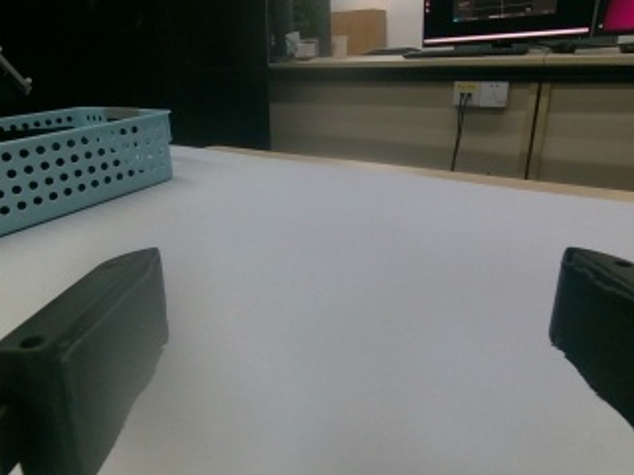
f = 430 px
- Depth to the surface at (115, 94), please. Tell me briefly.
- Maybe 40.5 inches.
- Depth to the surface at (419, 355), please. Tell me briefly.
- Maybe 8.9 inches.
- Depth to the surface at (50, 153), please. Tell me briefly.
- Maybe 16.4 inches.
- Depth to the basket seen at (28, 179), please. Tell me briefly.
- Maybe 16.0 inches.
